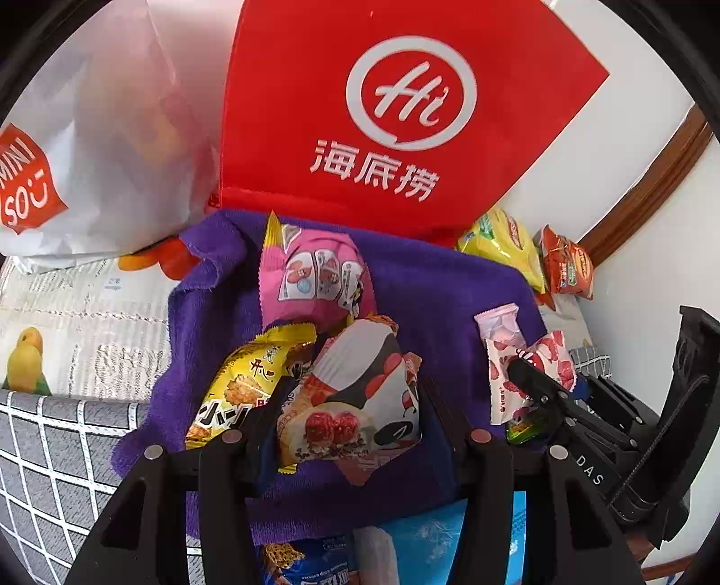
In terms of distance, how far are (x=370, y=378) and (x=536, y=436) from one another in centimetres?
21.6

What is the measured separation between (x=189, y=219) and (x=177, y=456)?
19.6 cm

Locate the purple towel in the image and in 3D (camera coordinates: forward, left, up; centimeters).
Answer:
[428,288], at (25.6, -6.9, 2.3)

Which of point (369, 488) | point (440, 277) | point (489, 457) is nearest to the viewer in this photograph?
point (489, 457)

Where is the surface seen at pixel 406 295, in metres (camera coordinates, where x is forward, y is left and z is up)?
(0.244, -0.046, 0.015)

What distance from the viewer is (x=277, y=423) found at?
0.087 meters

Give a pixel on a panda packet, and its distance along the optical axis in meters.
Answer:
[360, 405], 0.089 meters

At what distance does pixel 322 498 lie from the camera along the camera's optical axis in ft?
0.441

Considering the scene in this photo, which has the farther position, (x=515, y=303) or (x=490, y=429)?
(x=515, y=303)

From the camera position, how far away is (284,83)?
11.5 centimetres

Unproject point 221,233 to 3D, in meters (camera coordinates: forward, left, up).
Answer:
(0.167, 0.091, 0.054)

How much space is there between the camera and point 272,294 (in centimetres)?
13.1

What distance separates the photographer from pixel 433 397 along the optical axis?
0.311 feet

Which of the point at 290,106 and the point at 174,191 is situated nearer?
the point at 290,106

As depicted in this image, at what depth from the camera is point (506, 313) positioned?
24.2 cm

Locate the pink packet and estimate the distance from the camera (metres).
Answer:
(315, 279), 0.138 metres

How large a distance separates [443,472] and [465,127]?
0.196m

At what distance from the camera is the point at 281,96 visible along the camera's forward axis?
12.3cm

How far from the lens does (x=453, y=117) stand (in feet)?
0.460

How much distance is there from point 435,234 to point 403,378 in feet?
0.597
